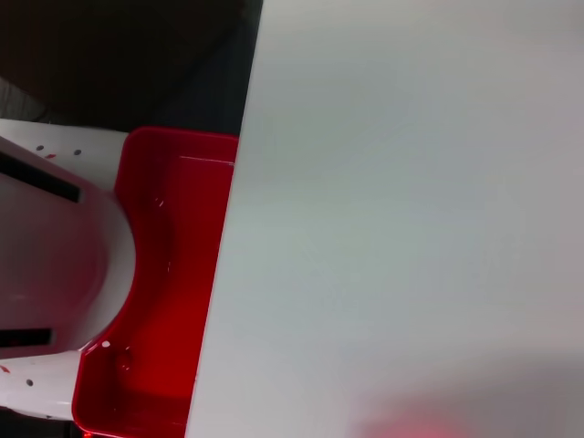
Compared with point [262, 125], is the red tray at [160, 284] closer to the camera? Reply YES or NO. NO
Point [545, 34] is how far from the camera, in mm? I'd estimate 206 mm.
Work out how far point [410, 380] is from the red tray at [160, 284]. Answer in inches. Straight line: 22.0 in.
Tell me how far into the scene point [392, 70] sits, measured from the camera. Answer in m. It's roughly 0.211 m from the lens.
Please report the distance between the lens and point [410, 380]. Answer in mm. Approximately 192 mm.
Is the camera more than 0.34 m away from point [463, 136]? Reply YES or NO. NO
